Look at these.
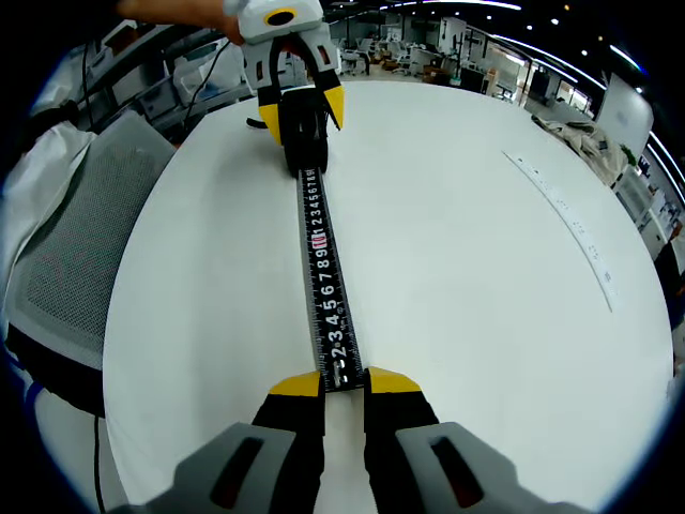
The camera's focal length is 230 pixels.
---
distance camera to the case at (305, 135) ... 18.6 centimetres
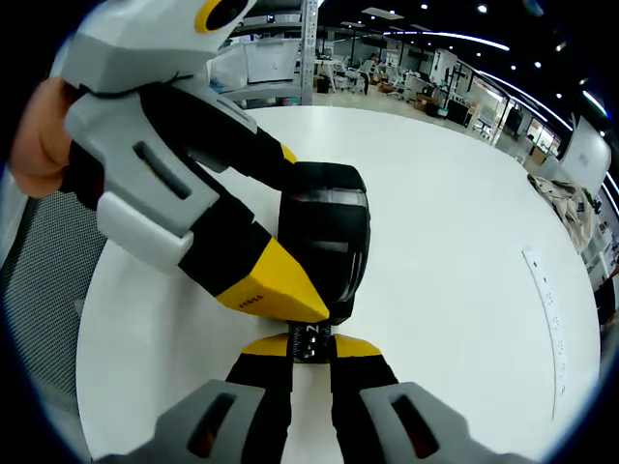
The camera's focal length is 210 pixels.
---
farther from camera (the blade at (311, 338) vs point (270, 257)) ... The blade at (311, 338)
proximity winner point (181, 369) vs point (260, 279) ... Point (260, 279)
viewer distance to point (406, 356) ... 11.9 centimetres
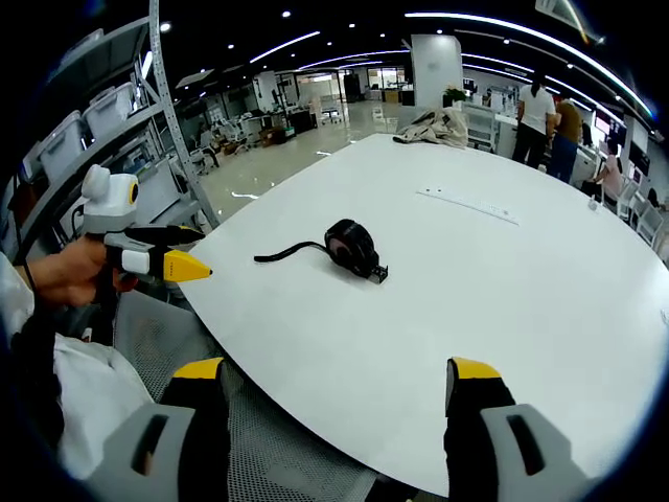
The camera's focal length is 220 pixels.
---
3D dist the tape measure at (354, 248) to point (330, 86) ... 649.7 centimetres
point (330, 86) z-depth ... 478.1 centimetres
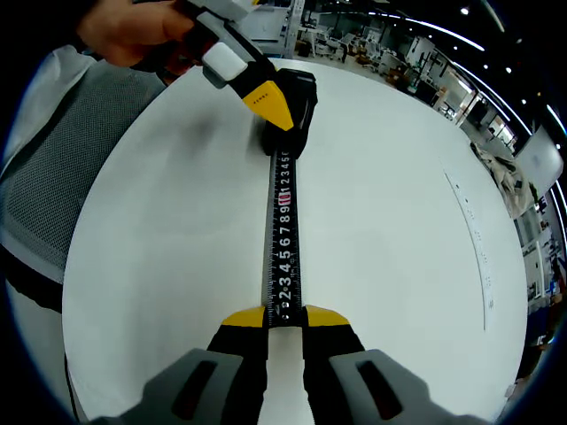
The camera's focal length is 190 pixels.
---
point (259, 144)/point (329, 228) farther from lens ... Point (259, 144)
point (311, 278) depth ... 14.2 centimetres
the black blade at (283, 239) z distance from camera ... 14.1 centimetres
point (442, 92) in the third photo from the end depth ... 286.2 centimetres
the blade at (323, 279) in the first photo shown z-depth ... 14.5 centimetres
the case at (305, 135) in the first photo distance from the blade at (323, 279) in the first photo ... 13.9 centimetres
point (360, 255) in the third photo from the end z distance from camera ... 8.8 centimetres
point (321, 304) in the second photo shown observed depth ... 8.7 centimetres
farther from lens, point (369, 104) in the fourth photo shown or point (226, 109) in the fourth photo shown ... Point (369, 104) in the fourth photo shown
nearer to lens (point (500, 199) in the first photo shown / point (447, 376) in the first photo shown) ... Point (447, 376) in the first photo shown
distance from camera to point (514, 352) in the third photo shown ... 22.8 centimetres
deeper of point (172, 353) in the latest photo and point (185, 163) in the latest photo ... Point (185, 163) in the latest photo
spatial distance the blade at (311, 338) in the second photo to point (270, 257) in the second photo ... 6.9 centimetres
